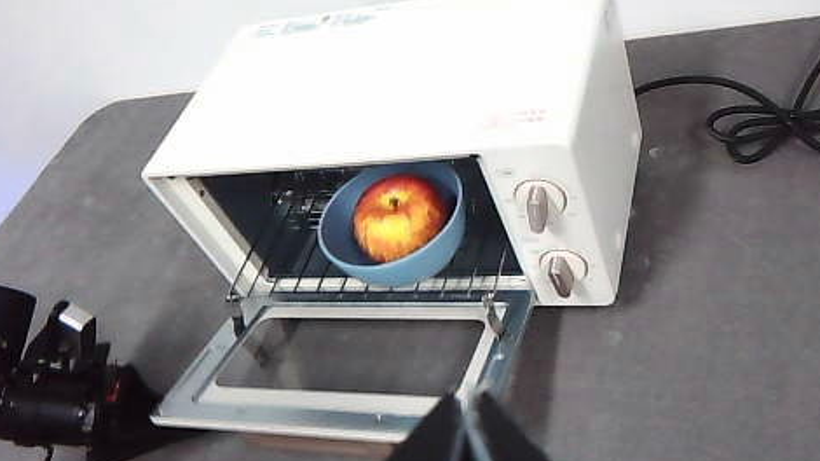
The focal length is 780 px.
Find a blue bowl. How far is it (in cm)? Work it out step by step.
Location: (341, 248)
Endpoints: (320, 225), (464, 225)
Size in the image = 464 - 320 = 144 px
Actual size ~ 11.7 cm
Depth = focal length * actual size / size in the image = 780 * 11.7 / 144 = 63.4 cm
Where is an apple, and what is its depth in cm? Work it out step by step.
Location: (403, 210)
Endpoints: (381, 179), (415, 248)
Size in the image = sqrt((415 - 381)**2 + (248 - 179)**2) = 77 px
Actual size ~ 5.8 cm
Depth = focal length * actual size / size in the image = 780 * 5.8 / 77 = 58.8 cm
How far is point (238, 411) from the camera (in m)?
0.627
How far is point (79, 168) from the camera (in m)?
1.056
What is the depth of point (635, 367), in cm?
62.4
